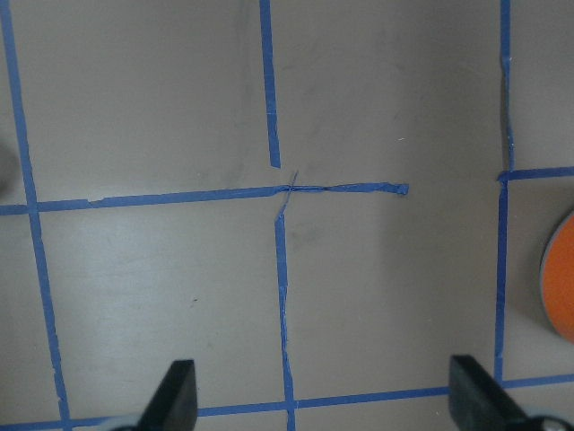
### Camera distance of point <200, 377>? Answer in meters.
~0.455 meters

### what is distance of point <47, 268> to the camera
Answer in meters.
~0.424 meters

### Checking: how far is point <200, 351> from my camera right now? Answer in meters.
~0.450 meters

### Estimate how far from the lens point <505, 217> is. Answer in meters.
~0.444 meters

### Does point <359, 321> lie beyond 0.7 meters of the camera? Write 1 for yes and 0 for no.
0

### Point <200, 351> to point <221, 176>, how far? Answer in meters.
~0.192 meters

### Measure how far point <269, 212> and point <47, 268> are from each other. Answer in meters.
~0.235 meters

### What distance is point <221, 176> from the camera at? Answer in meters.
~0.420 meters

